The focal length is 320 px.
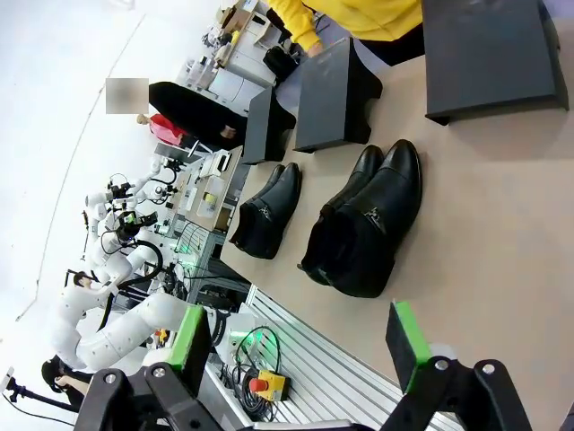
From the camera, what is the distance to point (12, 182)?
3.47 metres

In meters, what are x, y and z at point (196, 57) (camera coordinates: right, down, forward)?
(-1.324, -2.384, 4.225)

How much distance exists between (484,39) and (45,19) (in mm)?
5294

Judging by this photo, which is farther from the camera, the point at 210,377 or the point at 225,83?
the point at 225,83

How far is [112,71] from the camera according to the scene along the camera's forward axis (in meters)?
3.77

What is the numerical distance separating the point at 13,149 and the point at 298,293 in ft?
15.99

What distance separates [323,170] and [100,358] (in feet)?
2.63

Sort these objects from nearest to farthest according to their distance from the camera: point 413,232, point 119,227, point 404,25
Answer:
1. point 413,232
2. point 404,25
3. point 119,227

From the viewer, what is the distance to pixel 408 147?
0.50 meters

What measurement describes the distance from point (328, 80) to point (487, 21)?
1.323 ft

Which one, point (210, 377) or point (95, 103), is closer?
point (210, 377)

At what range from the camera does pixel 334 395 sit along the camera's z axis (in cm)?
67.6

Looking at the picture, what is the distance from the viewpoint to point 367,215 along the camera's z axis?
46.4 centimetres

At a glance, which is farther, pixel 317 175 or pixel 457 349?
pixel 317 175

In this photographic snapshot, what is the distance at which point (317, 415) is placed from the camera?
693 millimetres

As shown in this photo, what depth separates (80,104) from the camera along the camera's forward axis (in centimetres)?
370.0

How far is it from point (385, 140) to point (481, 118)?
21.7 centimetres

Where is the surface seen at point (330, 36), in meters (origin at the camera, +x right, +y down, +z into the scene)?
(0.490, -2.119, 3.305)

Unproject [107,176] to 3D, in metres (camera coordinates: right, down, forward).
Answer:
(-2.585, -0.647, 4.158)

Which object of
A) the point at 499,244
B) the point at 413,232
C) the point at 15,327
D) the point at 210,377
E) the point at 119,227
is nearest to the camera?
the point at 499,244

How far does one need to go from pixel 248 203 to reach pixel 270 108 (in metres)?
0.34

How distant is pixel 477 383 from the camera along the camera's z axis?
0.09 meters

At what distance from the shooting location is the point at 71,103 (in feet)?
11.92
